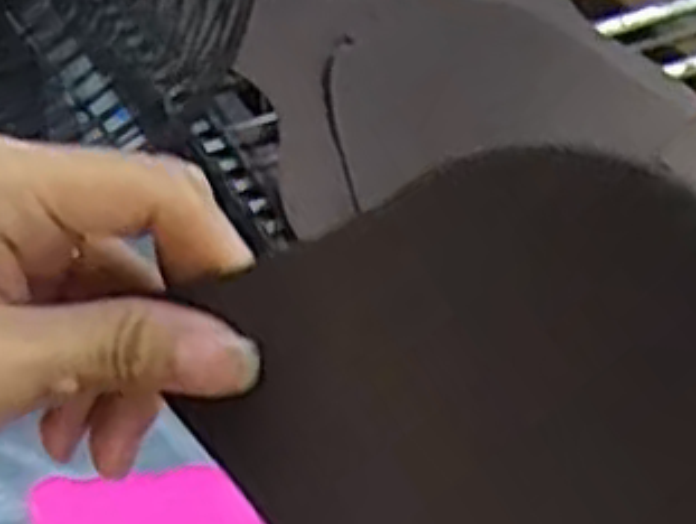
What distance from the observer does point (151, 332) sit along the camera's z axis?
0.898 ft

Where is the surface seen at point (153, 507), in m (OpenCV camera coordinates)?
(-0.079, 0.099, 0.523)

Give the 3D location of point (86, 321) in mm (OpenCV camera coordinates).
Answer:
(-55, 12, 270)

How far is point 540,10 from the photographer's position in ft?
2.686

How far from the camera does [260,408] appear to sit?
0.275 metres

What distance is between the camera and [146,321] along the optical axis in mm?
273

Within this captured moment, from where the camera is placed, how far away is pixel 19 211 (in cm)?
26.1

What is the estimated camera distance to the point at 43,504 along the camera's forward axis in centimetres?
53.0

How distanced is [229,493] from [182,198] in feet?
0.906

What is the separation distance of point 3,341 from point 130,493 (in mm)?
277

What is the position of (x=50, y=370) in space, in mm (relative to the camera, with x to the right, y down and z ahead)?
(-61, 22, 265)

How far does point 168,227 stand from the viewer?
10.51 inches

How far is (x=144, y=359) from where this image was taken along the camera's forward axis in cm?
27.7

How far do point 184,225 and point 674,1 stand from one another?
0.676 m

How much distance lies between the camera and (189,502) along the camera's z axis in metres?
0.521
